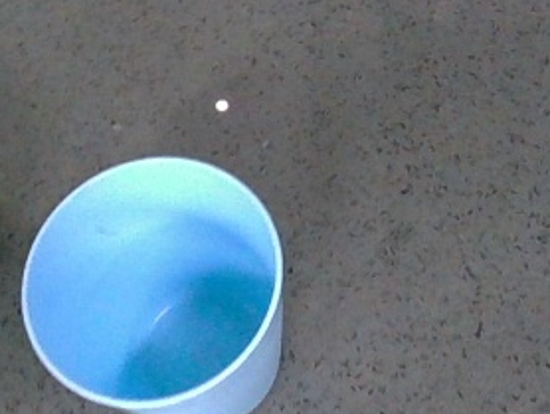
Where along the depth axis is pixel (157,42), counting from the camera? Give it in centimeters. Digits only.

37.8

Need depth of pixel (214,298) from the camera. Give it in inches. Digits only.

11.9

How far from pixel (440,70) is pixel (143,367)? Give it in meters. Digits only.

0.173

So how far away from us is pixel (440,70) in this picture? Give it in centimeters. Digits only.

34.3

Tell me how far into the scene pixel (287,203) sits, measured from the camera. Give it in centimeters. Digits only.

32.2

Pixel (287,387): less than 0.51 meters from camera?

Yes.

